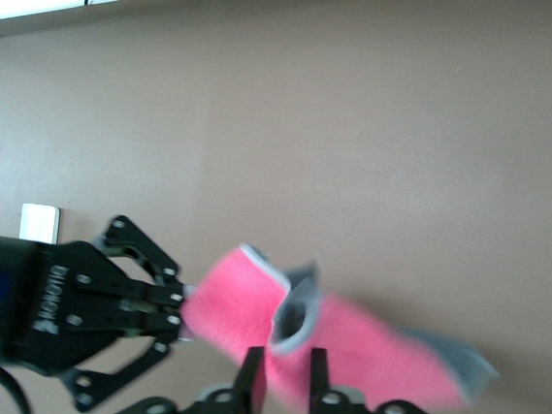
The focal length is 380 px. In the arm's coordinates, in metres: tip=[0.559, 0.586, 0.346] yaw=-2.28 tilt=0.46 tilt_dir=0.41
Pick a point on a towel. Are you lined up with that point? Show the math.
Towel: pixel (339, 349)
Going straight down, the gripper lands at: (292, 368)
Gap right in the image: about 0.008 m
Gap up in the image: about 0.000 m
Image right, in the arm's axes = (cos(yaw), sin(yaw)) = (cos(-2.28), sin(-2.28)) = (-0.651, -0.759)
Image up, in the arm's axes = (-sin(yaw), cos(yaw)) = (0.759, -0.651)
Move = gap right * image right + gap up * image up = 0.008 * (-0.651, -0.759) + 0.000 * (0.759, -0.651) = (-0.005, -0.006) m
New position = tip + move = (0.559, 0.586) + (-0.005, -0.006) = (0.554, 0.580) m
Length of the move = sqrt((-0.005)^2 + (-0.006)^2) = 0.008 m
Lined up (within 0.02 m)? 0.008 < 0.02, so yes
